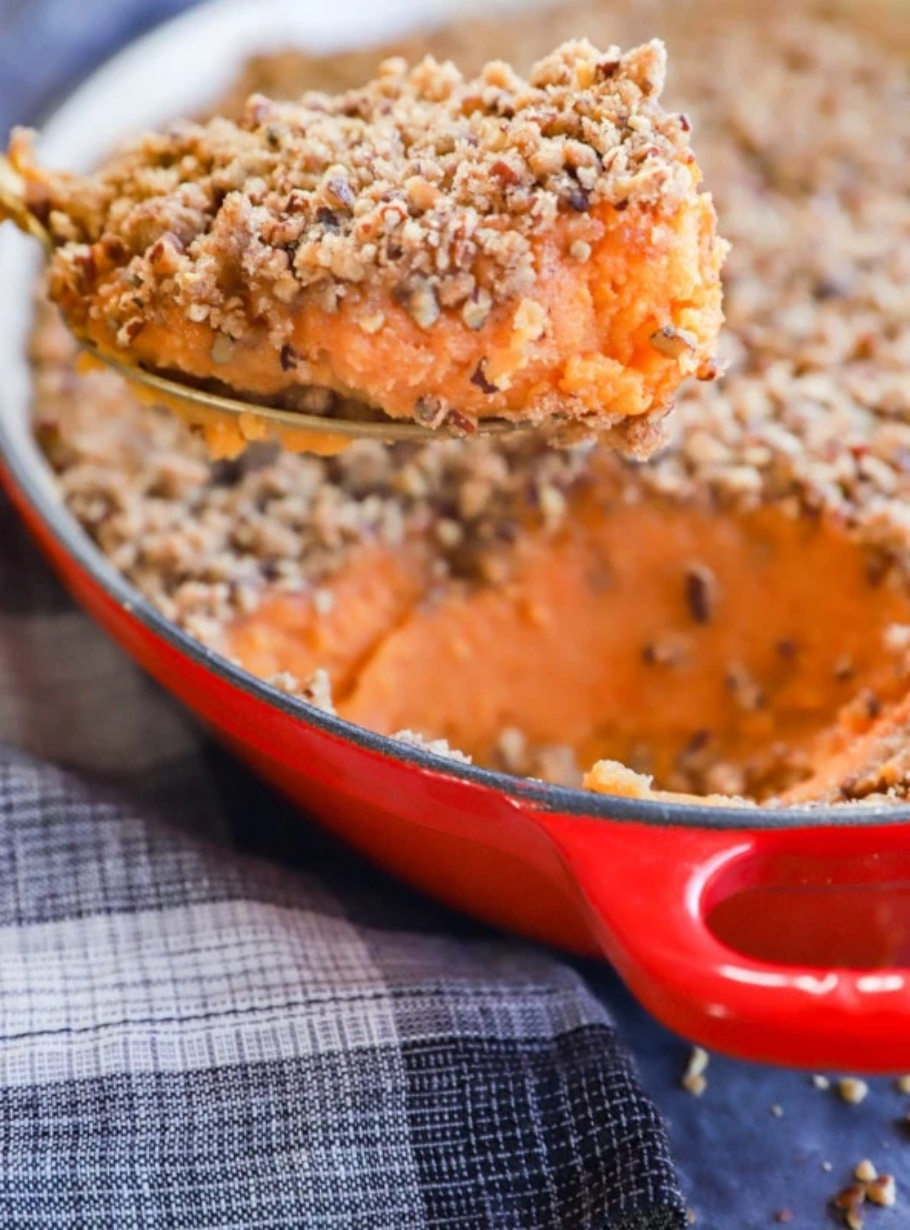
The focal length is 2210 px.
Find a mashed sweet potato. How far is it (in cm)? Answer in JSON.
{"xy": [412, 245], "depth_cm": 29.1}
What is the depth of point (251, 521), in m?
0.361
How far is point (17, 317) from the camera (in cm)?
40.1
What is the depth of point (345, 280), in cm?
29.5
